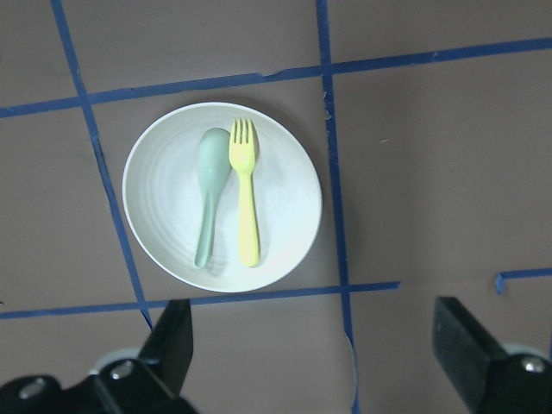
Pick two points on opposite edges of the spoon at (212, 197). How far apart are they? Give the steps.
True size ≈ 13.4 cm
Opposite edges: (211, 250), (215, 128)
Size in the image = √((215 - 211)² + (250 - 128)²) = 122 px
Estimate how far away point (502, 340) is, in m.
0.473
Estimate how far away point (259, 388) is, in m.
0.511
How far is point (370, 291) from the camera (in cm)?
45.8
